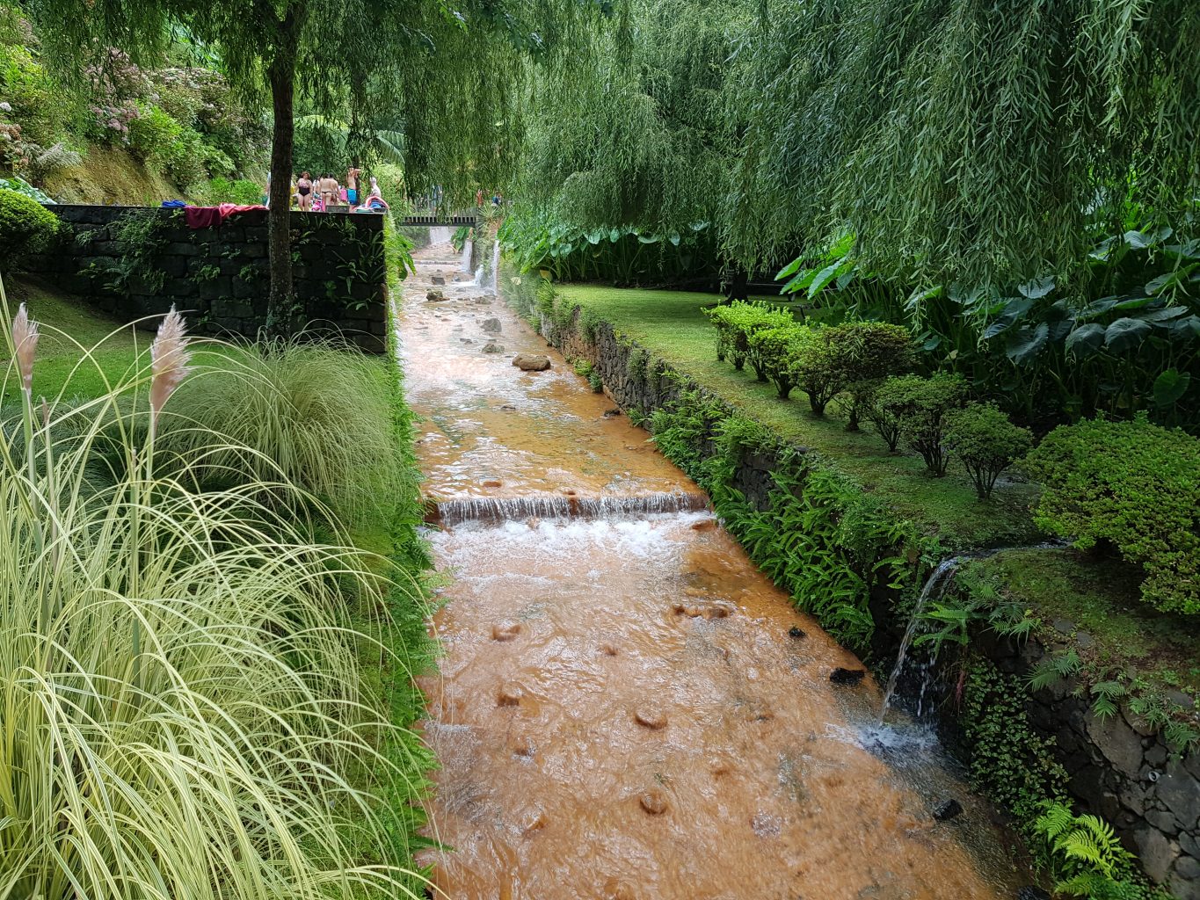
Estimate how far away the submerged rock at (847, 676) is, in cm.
423.4
